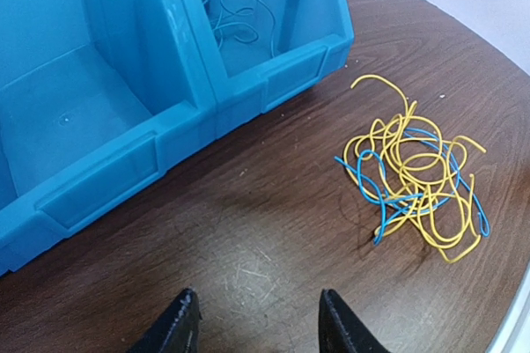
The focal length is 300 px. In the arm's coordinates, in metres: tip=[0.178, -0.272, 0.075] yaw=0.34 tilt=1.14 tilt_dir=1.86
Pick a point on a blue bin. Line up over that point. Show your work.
Blue bin: at (104, 76)
Spot straight below the gripper: (243, 326)
Error right in the picture ~ -0.142 m
Error up in the picture ~ 0.198 m
Picture right, in the arm's axes = (cos(yaw), sin(yaw)) = (cos(0.34), sin(0.34)) = (0.943, 0.333)
Picture up, in the arm's axes = (-sin(yaw), cos(yaw)) = (-0.333, 0.943)
Move = error right * picture right + error up * picture up = -0.142 * (0.943, 0.333) + 0.198 * (-0.333, 0.943) = (-0.200, 0.139) m
Target = tip + move = (0.178, -0.272) + (-0.200, 0.139) = (-0.022, -0.133) m
Distance to move = sqrt((-0.200)**2 + 0.139**2) = 0.244 m
Lined up to begin with (within 0.02 m)? 0.244 >= 0.02, so no
